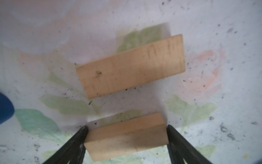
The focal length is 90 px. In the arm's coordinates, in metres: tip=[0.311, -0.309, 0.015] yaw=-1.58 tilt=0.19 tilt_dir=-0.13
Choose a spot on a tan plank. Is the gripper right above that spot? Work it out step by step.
Tan plank: pixel (126, 136)
Going straight down, the gripper lands at: (126, 132)
Gap right in the picture ~ -0.001 m
Gap up in the picture ~ 0.008 m (as if seen from straight overhead; perspective puts the point's pixel below the landing spot)
Picture right, in the arm's axes = (cos(yaw), sin(yaw)) = (cos(-1.58), sin(-1.58)) = (-0.009, -1.000)
Picture up, in the arm's axes = (-sin(yaw), cos(yaw)) = (1.000, -0.009)
Move = gap right * picture right + gap up * picture up = -0.001 * (-0.009, -1.000) + 0.008 * (1.000, -0.009) = (0.008, 0.001) m
New position = tip + move = (0.311, -0.309) + (0.008, 0.001) = (0.319, -0.308) m
Length of the move = sqrt(0.008**2 + 0.001**2) = 0.008 m
Lined up (within 0.02 m)? 0.008 < 0.02, so yes
